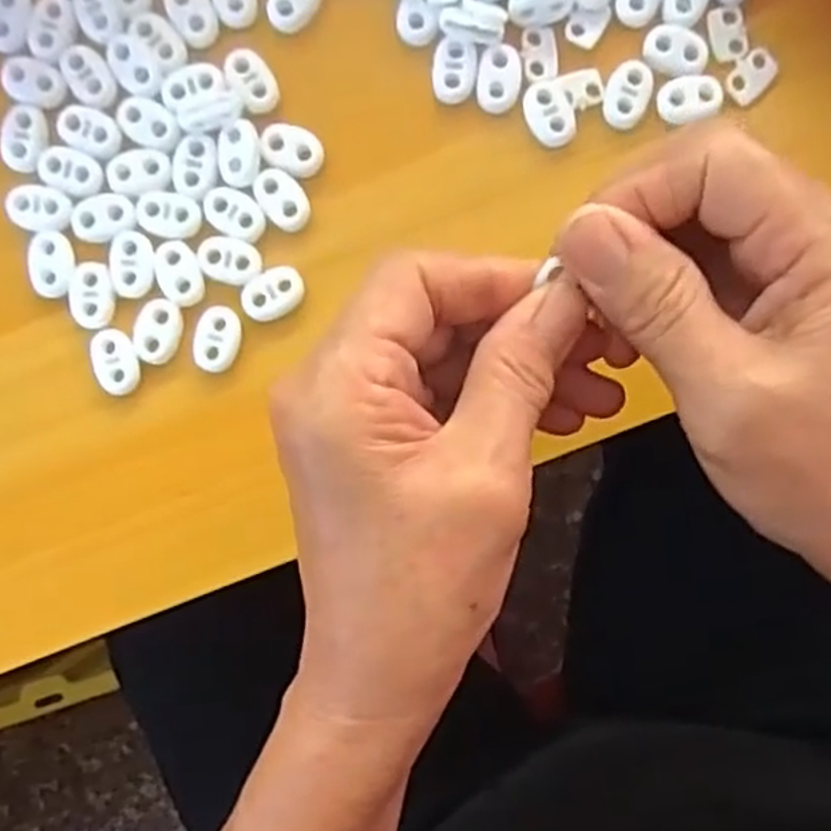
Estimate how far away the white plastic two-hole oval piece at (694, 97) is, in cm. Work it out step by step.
Opposite edges: (655, 100), (724, 100)
True size ≈ 2.4 cm
Apparent size = 724 - 655 = 69 px
Focal length ≈ 910 px
Depth = focal length × true size / apparent size = 910 × 2.4 / 69 = 31.7 cm
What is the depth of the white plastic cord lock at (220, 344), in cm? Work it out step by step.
Opposite edges: (217, 304), (217, 374)
True size ≈ 2.4 cm
Apparent size = 374 - 304 = 70 px
Depth = focal length × true size / apparent size = 910 × 2.4 / 70 = 31.2 cm
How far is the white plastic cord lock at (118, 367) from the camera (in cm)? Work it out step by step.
Opposite edges: (115, 328), (115, 397)
True size ≈ 2.4 cm
Apparent size = 397 - 328 = 69 px
Depth = focal length × true size / apparent size = 910 × 2.4 / 69 = 31.7 cm
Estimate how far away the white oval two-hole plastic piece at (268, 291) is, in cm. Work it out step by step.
Opposite edges: (240, 294), (304, 294)
True size ≈ 2.3 cm
Apparent size = 304 - 240 = 64 px
Depth = focal length × true size / apparent size = 910 × 2.3 / 64 = 32.7 cm
